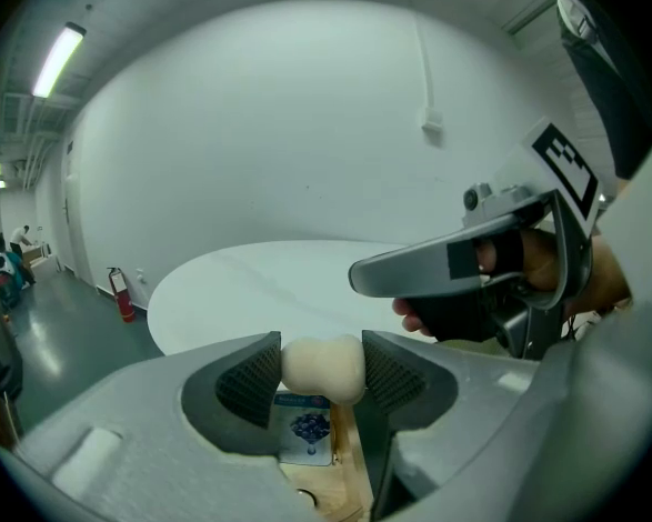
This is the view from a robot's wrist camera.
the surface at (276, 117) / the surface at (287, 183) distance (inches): 12.2
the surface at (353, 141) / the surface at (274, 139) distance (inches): 13.2
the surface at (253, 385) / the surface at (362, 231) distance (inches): 27.6
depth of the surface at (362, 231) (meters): 0.714
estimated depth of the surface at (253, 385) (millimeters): 68
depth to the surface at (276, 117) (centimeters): 56.2
